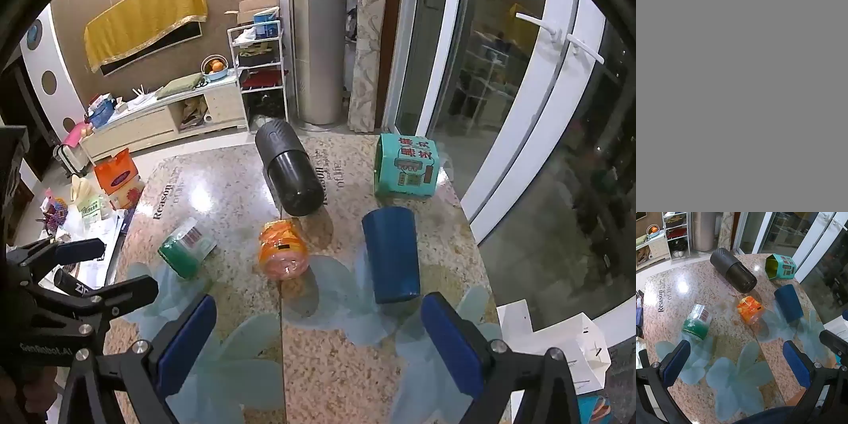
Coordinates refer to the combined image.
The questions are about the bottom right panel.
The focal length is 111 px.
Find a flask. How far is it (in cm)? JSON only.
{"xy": [733, 271], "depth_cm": 32.2}
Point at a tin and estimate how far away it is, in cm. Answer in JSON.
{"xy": [780, 267], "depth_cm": 34.5}
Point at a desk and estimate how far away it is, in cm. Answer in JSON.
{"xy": [708, 291], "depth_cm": 34.4}
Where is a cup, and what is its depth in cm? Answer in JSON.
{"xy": [788, 304], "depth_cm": 32.0}
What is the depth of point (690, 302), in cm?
31.4
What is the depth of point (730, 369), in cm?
25.5
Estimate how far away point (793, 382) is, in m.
0.26
